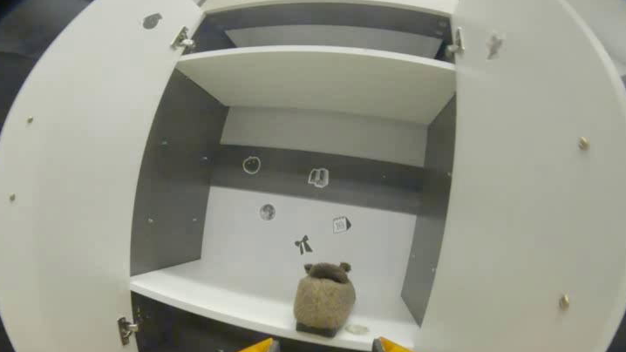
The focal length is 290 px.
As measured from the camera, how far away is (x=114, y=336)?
296 mm

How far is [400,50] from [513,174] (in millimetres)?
520

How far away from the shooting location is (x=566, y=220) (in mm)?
102

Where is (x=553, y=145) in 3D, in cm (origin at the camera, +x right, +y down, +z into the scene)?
(14.5, -3.3, 12.5)

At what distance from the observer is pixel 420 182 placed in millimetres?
576

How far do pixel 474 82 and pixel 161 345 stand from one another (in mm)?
740

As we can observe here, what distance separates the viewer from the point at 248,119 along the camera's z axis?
67.9 centimetres

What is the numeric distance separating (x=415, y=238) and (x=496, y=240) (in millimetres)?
375

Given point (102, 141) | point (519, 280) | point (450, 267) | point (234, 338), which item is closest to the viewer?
point (519, 280)

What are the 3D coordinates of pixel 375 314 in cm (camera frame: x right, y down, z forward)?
(10.4, 25.6, 40.2)

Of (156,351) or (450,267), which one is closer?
(450,267)

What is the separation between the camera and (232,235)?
0.628 m

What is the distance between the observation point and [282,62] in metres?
0.440

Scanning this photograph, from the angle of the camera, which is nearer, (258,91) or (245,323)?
(245,323)

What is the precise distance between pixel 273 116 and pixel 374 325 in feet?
1.824

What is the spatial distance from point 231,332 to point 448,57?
80.4 cm

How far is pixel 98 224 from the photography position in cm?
31.2

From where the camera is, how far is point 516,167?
17.0cm

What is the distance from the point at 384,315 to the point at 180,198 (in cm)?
47.2

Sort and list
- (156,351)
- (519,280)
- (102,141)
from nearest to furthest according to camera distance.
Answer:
(519,280) < (102,141) < (156,351)

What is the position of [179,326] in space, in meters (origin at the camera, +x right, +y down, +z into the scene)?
(-0.318, 0.367, 0.498)

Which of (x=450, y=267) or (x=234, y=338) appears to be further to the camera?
(x=234, y=338)

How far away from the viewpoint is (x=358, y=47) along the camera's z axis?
590 mm
